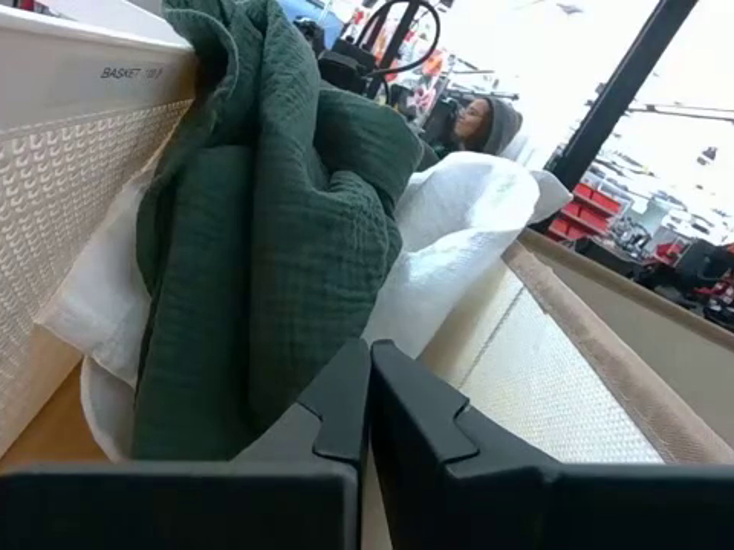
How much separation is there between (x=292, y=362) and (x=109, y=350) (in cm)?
7.7

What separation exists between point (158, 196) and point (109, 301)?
0.046 metres

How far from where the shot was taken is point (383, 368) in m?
0.087

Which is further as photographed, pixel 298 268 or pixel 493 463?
pixel 298 268

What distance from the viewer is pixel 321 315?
17.3 centimetres

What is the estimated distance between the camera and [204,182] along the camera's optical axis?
6.99 inches

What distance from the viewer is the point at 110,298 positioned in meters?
0.185

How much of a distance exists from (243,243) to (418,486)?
0.134 metres

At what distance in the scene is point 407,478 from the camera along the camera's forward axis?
7.2 cm

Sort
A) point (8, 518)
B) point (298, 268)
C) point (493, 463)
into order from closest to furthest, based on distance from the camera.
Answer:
1. point (8, 518)
2. point (493, 463)
3. point (298, 268)

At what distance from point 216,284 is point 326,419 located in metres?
0.124

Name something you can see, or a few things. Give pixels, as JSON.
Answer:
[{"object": "dark green garment", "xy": [271, 229]}]

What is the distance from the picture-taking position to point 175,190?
0.182 m

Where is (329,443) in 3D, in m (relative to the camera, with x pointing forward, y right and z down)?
(0.061, -0.005, 0.021)

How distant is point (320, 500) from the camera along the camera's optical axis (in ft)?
0.111

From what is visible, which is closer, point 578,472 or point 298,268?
point 578,472

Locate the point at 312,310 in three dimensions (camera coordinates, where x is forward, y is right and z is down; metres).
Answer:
(0.172, -0.019, 0.013)

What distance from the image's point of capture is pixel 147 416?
17.5 centimetres
